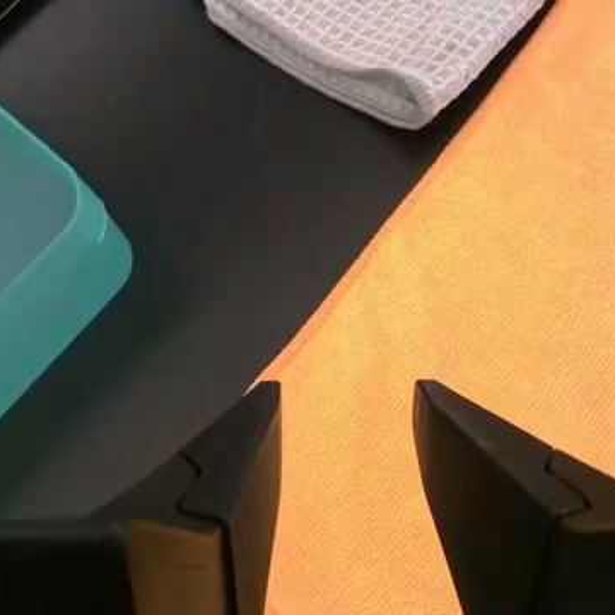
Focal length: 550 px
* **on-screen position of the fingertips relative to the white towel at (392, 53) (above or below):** Below.
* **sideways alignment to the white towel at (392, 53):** Right by 3.0 cm.
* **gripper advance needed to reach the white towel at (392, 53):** 17.1 cm.
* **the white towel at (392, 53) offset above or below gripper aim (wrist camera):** Up by 8.0 cm.
